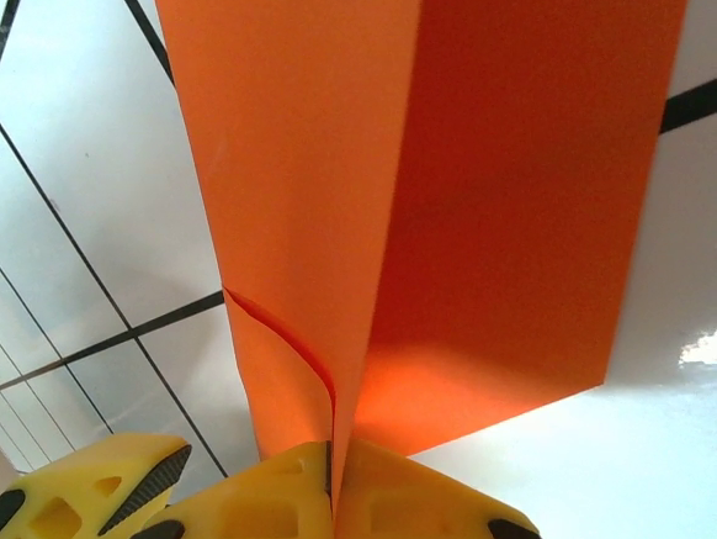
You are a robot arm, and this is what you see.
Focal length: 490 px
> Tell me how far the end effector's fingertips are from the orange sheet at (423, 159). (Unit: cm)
6
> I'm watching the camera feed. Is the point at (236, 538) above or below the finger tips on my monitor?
below
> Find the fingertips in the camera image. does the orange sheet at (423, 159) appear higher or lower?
higher
